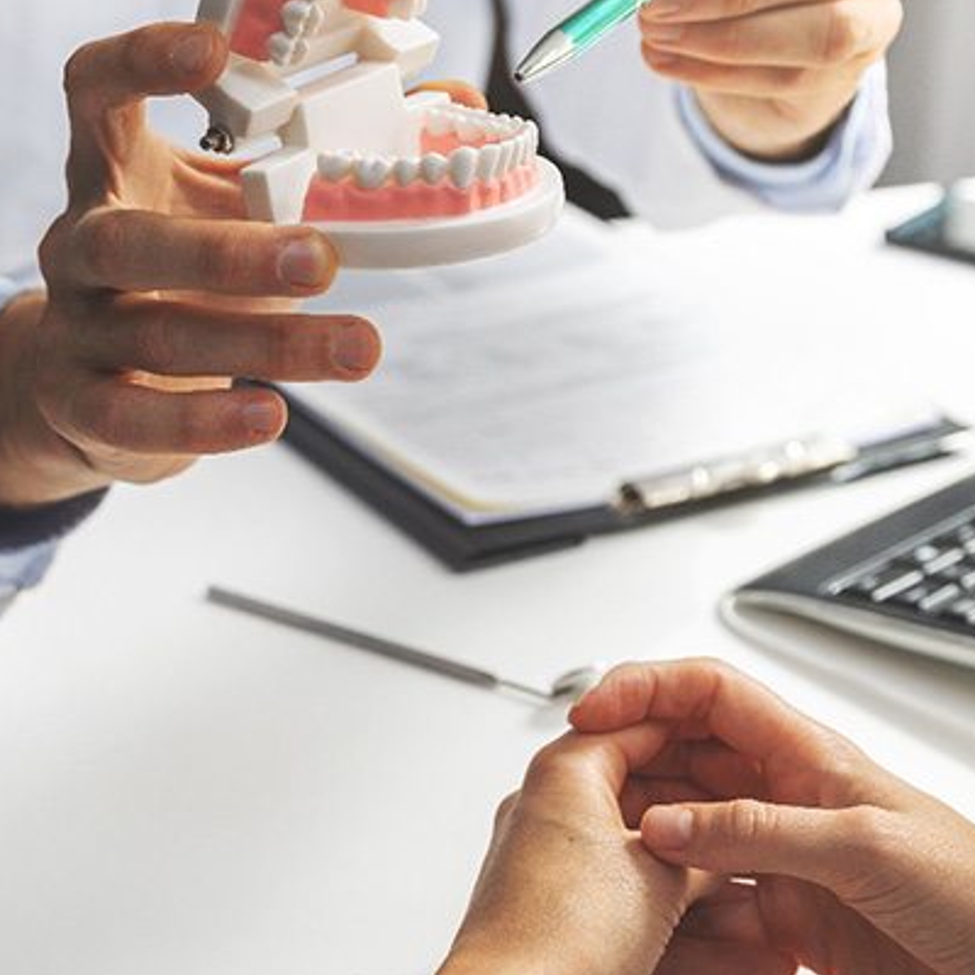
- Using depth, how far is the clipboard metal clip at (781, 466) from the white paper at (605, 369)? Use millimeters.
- Somewhere around 117 mm.
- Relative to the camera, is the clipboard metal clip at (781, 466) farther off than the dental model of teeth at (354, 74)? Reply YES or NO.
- YES
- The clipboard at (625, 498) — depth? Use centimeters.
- 124.8 cm from the camera.
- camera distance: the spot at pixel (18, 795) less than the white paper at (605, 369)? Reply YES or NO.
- YES
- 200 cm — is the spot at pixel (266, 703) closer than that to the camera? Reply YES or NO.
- YES
